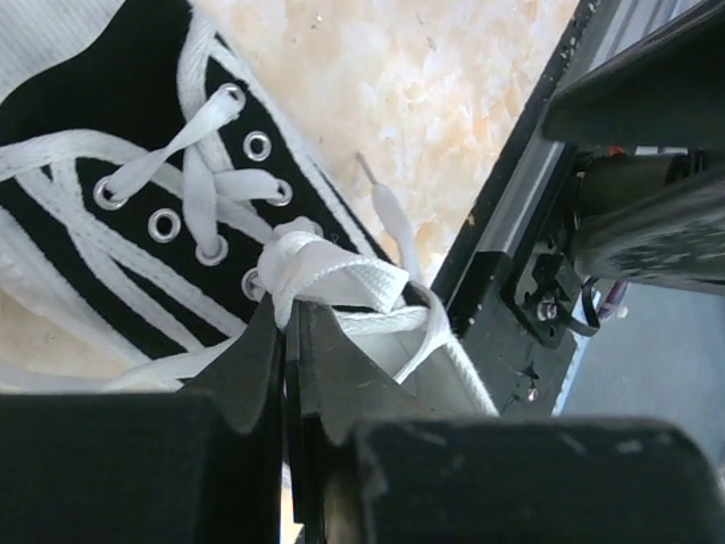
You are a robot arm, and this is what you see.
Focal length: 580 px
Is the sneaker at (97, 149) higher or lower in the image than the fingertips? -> In the image, the sneaker at (97, 149) appears higher than the fingertips.
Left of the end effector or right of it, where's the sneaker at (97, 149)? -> From what I can see, left.
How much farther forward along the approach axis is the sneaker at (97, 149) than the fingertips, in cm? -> 2.6 centimeters forward.
